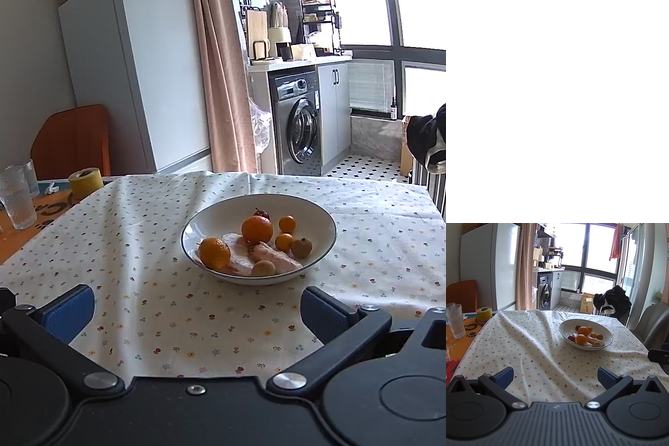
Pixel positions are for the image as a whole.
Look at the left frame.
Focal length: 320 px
Prompt: is the surface at (194, 161) further away than 90 in from cam
Response: no

Prompt: is the bowl at (325, 219) further away than 31 in from cam
Response: no

Prompt: is the surface at (39, 209) further away than 50 in from cam
Response: no

